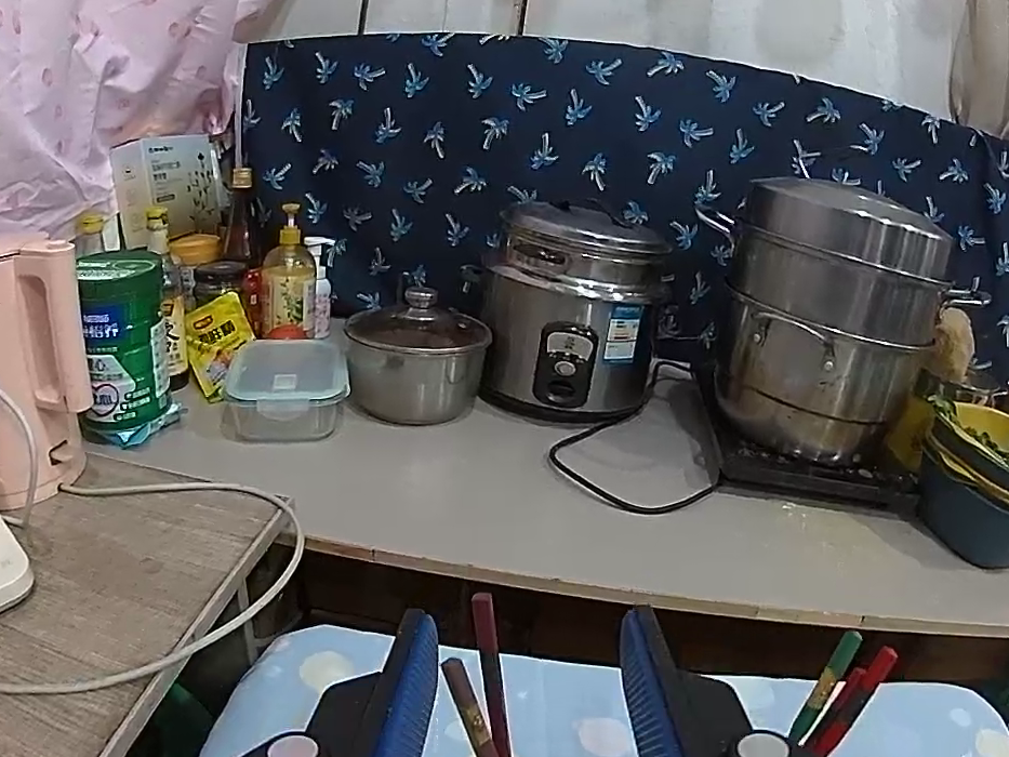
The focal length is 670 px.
Q1. Of the two upright gridlines in a rule-of-thirds overlay, which one, left or right, is closer to the pink kettle at (23, 356)?
A1. left

Q2. With a barrier placed midway between the pink kettle at (23, 356) and the red chopstick at (873, 678), which side of it in the image, right or left, would the arm reach to grab the pink kettle at (23, 356)?
A2. left

Q3. If you convert top-origin pixel y to y-up coordinates using y' = height - y, which has the larger y', the red chopstick at (873, 678) or the rice cooker at (574, 329)?
A3. the rice cooker

Q4. Relative to the pink kettle at (23, 356), does the rice cooker at (574, 329) belong to the foreground or the background of the shot?
A4. the background

